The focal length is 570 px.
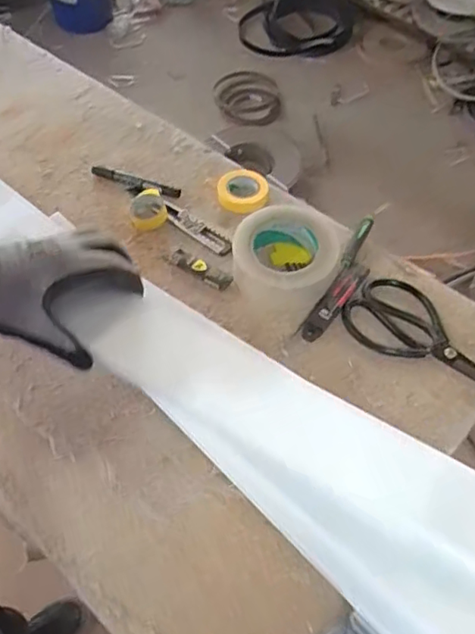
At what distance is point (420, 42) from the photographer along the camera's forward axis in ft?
7.881

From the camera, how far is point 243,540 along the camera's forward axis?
1.661 ft

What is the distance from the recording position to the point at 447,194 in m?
2.077

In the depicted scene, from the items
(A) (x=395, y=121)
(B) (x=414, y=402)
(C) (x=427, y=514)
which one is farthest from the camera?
(A) (x=395, y=121)

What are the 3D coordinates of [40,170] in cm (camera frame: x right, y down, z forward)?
(-27.7, -20.6, 78.7)

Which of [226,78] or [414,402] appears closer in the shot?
[414,402]

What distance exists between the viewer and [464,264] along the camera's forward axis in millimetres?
1870

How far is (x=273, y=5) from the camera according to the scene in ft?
8.112

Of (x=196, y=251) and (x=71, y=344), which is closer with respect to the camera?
(x=71, y=344)

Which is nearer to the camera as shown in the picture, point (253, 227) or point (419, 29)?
point (253, 227)

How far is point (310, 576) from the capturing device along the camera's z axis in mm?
494

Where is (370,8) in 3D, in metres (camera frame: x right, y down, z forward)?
(0.549, -1.280, 2.445)

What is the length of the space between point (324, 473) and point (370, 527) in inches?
2.15

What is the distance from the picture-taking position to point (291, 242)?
27.36 inches

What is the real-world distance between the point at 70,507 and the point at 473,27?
2.502 m

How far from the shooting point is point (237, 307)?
65.7cm

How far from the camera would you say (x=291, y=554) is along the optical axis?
1.651 ft

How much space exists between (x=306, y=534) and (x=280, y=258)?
13.52 inches

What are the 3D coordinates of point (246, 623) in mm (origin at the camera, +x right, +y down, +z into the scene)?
(7, 253, 467)

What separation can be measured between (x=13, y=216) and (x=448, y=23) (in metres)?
2.306

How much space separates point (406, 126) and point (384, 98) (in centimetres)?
16.0

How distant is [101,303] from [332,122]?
2009mm

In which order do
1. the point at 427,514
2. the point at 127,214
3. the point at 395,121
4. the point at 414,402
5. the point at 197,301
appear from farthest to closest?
the point at 395,121 → the point at 127,214 → the point at 197,301 → the point at 414,402 → the point at 427,514
